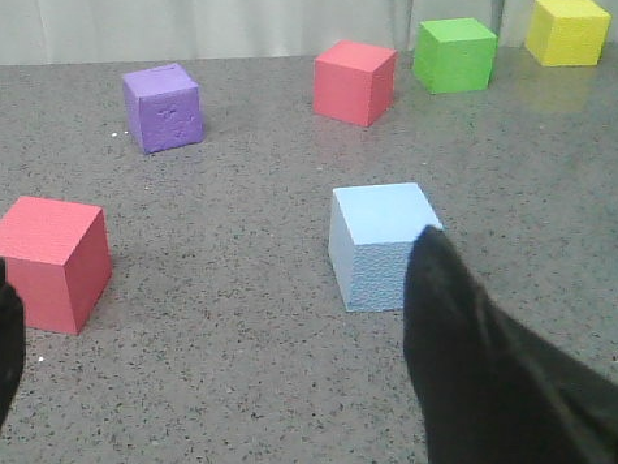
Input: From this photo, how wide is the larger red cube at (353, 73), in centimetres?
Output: 8.1 centimetres, roughly.
